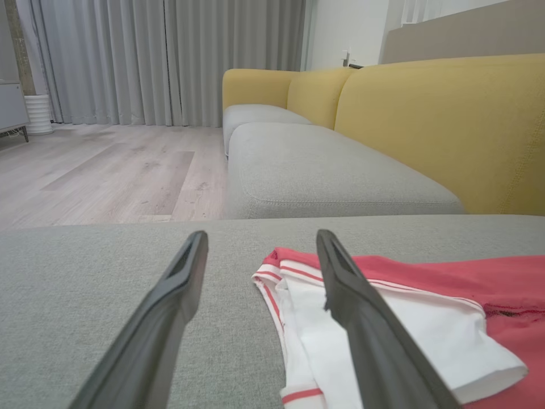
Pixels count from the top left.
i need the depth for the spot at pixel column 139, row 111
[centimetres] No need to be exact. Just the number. 332
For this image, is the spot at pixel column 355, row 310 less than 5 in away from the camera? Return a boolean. true
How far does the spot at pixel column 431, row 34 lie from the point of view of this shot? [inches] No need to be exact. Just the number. 51
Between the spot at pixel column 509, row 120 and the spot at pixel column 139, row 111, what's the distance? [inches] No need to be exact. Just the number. 140
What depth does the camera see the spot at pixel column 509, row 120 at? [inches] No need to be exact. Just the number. 25
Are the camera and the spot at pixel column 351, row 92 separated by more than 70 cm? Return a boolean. true
